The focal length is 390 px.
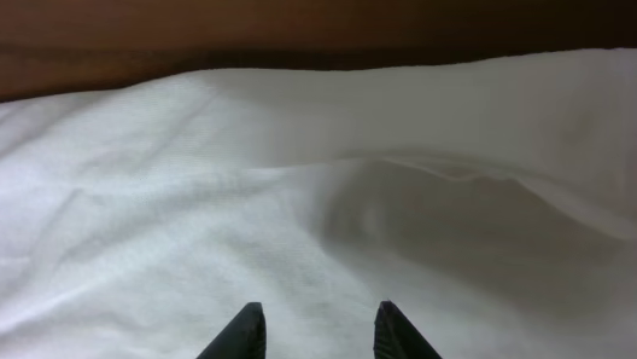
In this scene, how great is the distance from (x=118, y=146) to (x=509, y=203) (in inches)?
5.11

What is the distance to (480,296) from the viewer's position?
0.373ft

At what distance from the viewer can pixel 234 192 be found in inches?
5.12

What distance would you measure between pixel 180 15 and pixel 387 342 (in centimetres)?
11.8

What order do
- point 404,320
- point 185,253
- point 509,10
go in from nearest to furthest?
point 404,320
point 509,10
point 185,253

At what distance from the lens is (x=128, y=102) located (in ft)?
0.450

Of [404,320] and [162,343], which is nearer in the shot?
[404,320]

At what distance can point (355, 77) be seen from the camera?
0.119 metres

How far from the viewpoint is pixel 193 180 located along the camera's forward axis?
13.3 centimetres

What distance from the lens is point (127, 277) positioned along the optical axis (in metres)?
0.142

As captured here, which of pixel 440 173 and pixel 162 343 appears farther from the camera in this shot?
pixel 162 343

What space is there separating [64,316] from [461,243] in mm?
149

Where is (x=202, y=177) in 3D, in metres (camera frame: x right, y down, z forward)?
(-0.039, -0.001, 0.132)

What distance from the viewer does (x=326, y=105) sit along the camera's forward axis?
0.121m

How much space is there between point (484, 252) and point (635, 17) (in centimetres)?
7.2

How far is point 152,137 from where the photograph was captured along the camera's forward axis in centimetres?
13.6

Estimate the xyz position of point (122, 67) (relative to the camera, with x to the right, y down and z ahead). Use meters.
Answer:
(-0.068, -0.039, 0.137)

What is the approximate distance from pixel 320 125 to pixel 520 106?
57 millimetres

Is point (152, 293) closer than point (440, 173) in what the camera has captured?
No

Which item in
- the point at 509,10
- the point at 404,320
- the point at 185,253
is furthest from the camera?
the point at 185,253

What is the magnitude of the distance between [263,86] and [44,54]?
8.7 cm

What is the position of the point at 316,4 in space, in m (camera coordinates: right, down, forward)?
(0.000, -0.053, 0.120)

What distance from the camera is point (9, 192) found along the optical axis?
152 millimetres
